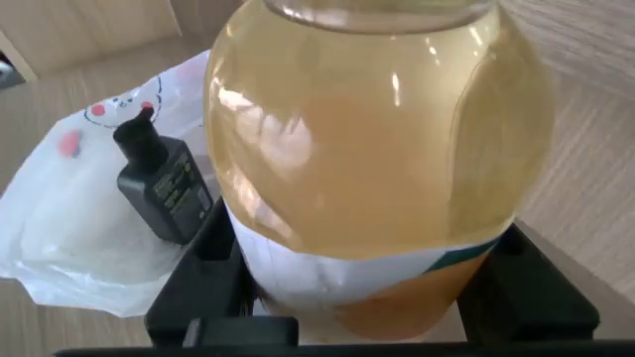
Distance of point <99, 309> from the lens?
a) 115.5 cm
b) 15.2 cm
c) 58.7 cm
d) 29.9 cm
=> d
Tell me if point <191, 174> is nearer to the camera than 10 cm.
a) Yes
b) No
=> b
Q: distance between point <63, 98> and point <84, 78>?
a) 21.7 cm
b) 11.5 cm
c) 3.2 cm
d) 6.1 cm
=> d
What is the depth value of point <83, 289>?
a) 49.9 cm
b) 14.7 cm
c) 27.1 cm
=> c
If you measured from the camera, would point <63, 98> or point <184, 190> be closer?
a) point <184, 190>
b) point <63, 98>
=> a
